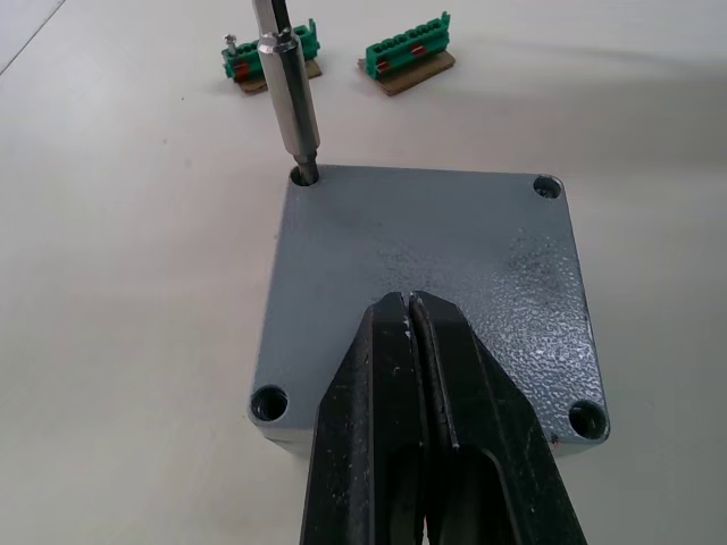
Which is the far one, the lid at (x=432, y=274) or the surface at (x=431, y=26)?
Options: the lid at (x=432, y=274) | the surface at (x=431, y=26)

the surface at (x=431, y=26)

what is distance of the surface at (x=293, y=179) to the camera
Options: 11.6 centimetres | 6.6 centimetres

11.6 centimetres

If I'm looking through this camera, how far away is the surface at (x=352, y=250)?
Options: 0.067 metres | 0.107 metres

0.107 metres

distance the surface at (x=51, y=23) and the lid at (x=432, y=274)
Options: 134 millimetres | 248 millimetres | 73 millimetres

248 millimetres

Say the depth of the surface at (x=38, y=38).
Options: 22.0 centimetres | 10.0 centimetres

22.0 centimetres

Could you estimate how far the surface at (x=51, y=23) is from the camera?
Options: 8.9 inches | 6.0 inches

8.9 inches

